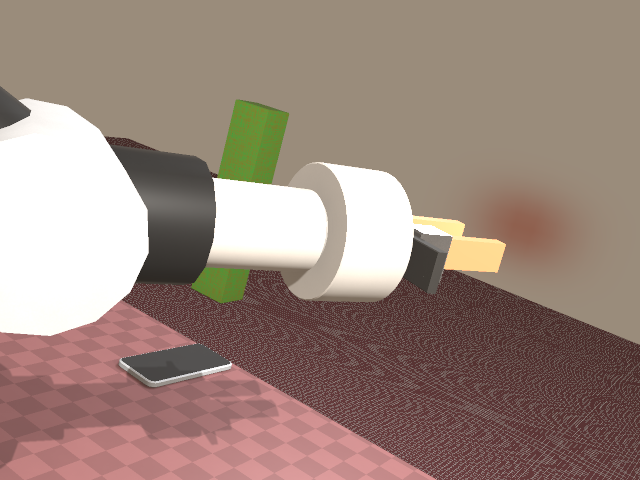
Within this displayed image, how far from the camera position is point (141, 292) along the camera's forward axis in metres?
3.223

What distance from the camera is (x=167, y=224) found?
322mm

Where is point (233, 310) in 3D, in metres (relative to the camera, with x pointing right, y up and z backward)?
(-0.384, -0.313, -3.308)

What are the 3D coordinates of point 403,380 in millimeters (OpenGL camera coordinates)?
(341, -574, -3047)

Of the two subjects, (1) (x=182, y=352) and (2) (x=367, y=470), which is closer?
(2) (x=367, y=470)

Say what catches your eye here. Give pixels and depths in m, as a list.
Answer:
- phone (174,364): 0.940 m

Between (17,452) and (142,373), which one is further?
(142,373)

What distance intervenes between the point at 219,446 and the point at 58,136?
0.581 meters

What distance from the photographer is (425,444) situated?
254.7 centimetres

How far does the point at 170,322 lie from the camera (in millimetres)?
2987

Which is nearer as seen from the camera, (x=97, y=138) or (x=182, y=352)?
(x=97, y=138)

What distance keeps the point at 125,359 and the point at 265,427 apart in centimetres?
19.7

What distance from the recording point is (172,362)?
3.098ft

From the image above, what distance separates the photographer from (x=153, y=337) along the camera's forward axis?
102.3cm

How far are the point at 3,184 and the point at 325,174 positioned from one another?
0.164 meters

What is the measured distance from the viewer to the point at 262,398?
3.060 feet

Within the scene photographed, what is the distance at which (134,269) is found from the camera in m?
0.302

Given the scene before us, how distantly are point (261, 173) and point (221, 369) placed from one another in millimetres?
2332
